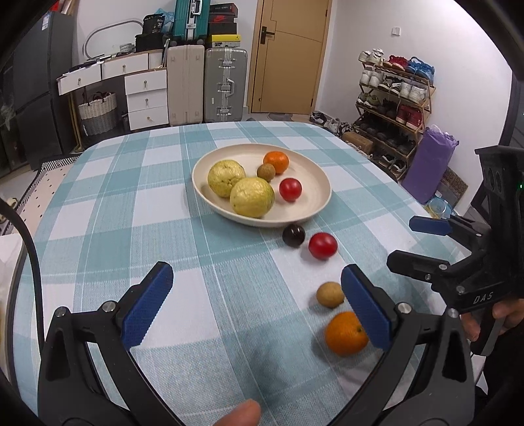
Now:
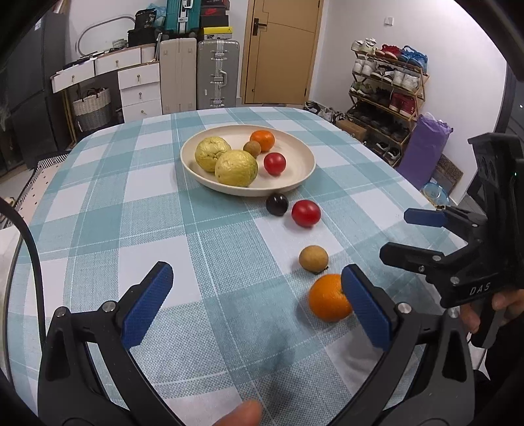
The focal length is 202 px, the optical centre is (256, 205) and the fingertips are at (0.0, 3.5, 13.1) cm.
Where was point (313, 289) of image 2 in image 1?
[331, 327]
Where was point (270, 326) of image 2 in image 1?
[287, 360]
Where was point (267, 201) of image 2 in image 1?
[283, 232]
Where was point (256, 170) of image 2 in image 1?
[273, 199]
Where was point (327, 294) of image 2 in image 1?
[345, 332]
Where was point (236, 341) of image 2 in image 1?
[254, 374]
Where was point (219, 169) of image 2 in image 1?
[235, 199]
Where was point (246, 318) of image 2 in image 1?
[264, 353]
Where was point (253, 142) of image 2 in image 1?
[268, 164]
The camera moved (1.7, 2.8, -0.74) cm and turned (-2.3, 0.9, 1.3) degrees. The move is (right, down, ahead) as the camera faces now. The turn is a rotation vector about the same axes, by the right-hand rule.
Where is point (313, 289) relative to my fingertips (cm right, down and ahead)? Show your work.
Same point in image 1: (331, 327)
Lens distortion: too large to triangulate
Depth ≈ 15.8 cm
Right of the camera ≈ 4.9 cm
Down from the camera ≈ 7.2 cm
From the fingertips = (right, down, depth) − fingertips = (4.9, 7.2, 15.8) − (0.0, 3.5, 13.1) = (4.9, 3.7, 2.7) cm
If I closed now, would that point be between the fingertips? no
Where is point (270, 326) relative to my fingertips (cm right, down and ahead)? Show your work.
Same point in image 1: (287, 360)
Lens distortion: too large to triangulate
Depth ≈ 15.3 cm
Right of the camera ≈ 1.2 cm
Down from the camera ≈ 10.6 cm
From the fingertips = (right, down, depth) − fingertips = (1.2, 10.6, 15.3) − (0.0, 3.5, 13.1) = (1.2, 7.1, 2.2) cm
If I closed now, would that point be between the fingertips? no
